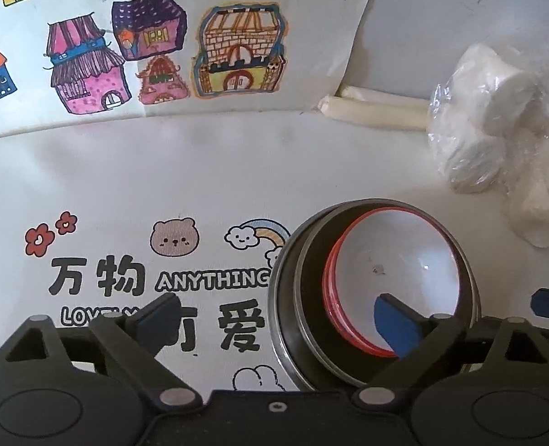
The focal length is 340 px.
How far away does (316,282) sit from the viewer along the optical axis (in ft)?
0.648

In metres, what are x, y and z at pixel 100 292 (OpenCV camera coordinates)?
(-0.138, 0.056, 0.242)

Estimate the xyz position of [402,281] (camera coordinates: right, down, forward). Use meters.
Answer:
(0.088, 0.040, 0.219)

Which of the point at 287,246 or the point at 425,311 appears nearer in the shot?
the point at 425,311

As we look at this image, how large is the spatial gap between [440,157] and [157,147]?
0.278 metres

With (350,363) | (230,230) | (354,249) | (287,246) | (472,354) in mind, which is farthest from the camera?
(230,230)

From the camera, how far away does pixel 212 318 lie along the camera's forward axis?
0.805ft

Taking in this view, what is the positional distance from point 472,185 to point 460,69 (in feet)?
0.399

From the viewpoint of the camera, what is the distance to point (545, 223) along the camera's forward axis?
257 mm

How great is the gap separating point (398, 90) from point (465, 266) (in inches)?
8.60

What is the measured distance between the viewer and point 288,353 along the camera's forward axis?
0.667 ft

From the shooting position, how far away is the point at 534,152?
0.820 ft

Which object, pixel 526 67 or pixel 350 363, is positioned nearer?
pixel 350 363

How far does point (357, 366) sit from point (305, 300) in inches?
1.99

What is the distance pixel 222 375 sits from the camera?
227 mm

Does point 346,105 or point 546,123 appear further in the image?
point 346,105

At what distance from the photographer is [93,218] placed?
269 millimetres

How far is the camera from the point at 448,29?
0.874 ft

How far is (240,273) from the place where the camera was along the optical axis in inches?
10.38

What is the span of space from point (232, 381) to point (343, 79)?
29.8cm

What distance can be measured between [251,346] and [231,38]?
254mm

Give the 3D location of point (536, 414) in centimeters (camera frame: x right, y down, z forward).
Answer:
(5.1, 3.8, 4.3)

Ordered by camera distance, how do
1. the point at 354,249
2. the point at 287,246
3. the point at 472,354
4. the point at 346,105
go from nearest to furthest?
the point at 472,354 < the point at 354,249 < the point at 287,246 < the point at 346,105
